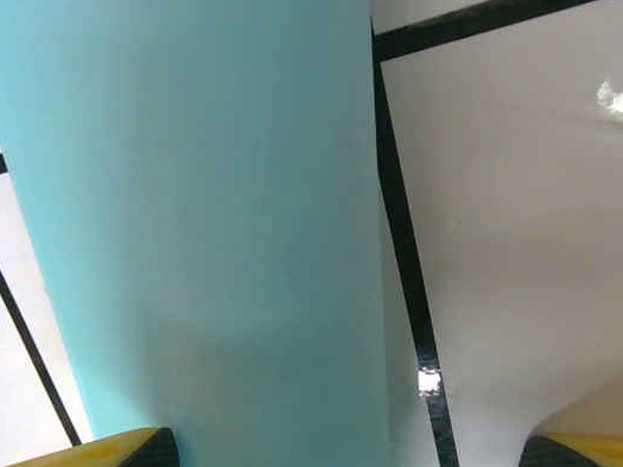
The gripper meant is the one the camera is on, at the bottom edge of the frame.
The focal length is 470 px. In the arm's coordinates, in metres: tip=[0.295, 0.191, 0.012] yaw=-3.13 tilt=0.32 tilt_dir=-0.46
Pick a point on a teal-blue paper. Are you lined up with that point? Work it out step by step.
Teal-blue paper: at (185, 128)
Where the gripper would land: (357, 449)
Gap right in the picture ≈ -0.026 m
Gap up in the picture ≈ 0.062 m
Picture right, in the arm's axes = (cos(yaw), sin(yaw)) = (cos(-3.13), sin(-3.13)) = (-1.000, -0.012)
Picture up, in the arm's axes = (-sin(yaw), cos(yaw)) = (0.012, -1.000)
Move = gap right × picture right + gap up × picture up = -0.026 × (-1.000, -0.012) + 0.062 × (0.012, -1.000) = (0.027, -0.062) m
Goal = tip + move = (0.295, 0.191) + (0.027, -0.062) = (0.322, 0.129) m
Distance to move = √(0.027² + (-0.062)²) = 0.068 m
Lined up (within 0.02 m)? 0.068 ≥ 0.02, so no
